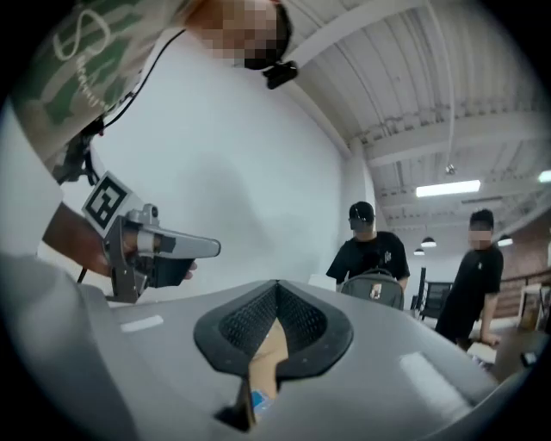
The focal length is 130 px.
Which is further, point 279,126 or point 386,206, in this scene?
point 386,206

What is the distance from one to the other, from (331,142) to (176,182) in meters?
1.665

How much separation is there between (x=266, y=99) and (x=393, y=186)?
10.253 ft

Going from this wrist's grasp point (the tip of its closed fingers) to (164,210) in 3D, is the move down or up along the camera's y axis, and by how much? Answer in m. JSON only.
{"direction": "up", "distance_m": 0.085}

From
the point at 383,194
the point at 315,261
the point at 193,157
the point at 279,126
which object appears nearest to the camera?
the point at 193,157

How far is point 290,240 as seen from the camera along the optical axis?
2.686ft

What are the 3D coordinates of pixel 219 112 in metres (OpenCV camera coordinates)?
(-0.306, -0.576, 0.552)

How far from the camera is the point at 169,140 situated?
404 mm

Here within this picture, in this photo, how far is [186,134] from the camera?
451 millimetres

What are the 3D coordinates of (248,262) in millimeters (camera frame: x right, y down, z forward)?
(-141, 214, 618)

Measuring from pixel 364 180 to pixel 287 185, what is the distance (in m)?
1.123

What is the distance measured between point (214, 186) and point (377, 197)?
3.798 meters

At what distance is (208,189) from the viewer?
1.700 feet

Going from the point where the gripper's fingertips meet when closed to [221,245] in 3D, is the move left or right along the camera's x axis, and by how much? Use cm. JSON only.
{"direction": "left", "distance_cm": 23.5}

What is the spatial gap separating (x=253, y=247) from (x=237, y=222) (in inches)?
6.03

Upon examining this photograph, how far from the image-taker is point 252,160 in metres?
0.672

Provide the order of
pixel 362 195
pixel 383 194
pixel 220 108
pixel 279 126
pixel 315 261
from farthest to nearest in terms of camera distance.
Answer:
pixel 383 194, pixel 362 195, pixel 315 261, pixel 279 126, pixel 220 108

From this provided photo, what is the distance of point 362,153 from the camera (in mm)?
1514

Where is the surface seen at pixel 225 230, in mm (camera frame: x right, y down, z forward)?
(-227, 51, 558)

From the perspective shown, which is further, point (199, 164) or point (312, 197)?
point (312, 197)

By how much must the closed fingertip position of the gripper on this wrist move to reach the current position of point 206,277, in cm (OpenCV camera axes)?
(-29.1, 19.5, 37.6)

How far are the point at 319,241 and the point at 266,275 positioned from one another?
1.833 ft

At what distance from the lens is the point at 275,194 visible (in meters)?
0.764

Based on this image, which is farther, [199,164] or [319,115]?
[319,115]

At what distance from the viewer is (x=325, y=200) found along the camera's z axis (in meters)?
1.138

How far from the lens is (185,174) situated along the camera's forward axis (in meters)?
0.455

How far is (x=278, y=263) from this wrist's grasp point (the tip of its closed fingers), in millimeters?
669
